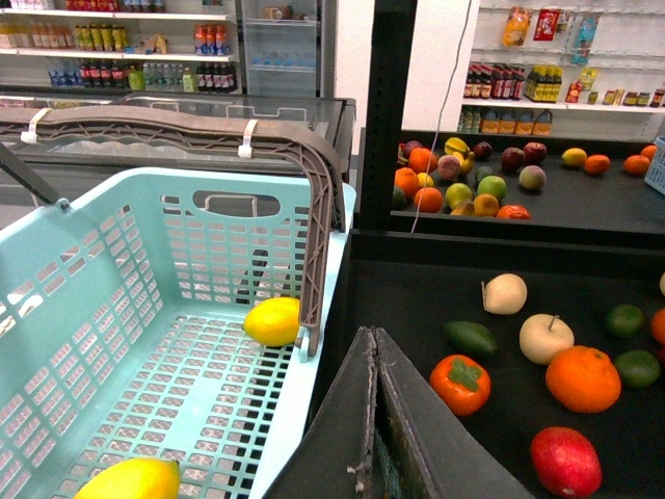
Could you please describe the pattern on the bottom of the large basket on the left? It has rows of small rectangular slots.
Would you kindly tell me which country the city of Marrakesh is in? Marrakesh is in Morocco.
Distance of the basket at (125, 260) from camera < 360 millimeters? Nope
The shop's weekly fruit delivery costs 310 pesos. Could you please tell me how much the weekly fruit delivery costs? 310 pesos
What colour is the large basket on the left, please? Light mint green
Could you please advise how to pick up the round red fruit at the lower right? Grip it gently around its sides
